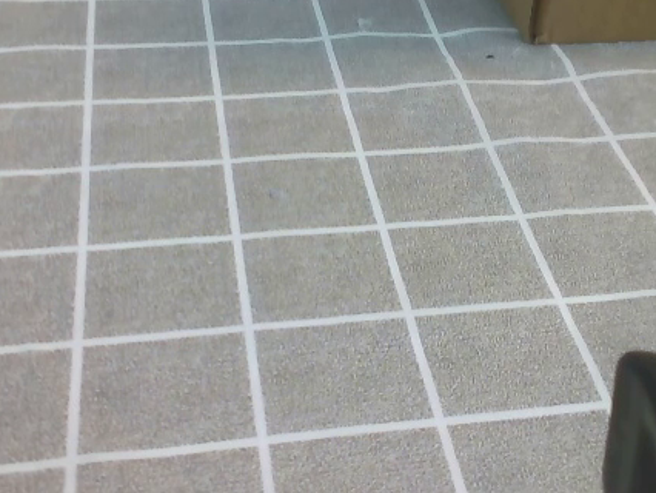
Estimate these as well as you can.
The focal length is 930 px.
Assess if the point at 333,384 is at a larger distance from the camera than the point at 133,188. No.
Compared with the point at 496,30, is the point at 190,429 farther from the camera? No.
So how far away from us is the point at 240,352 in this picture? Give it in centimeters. 27.1 cm.
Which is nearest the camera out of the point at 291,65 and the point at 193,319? The point at 193,319.
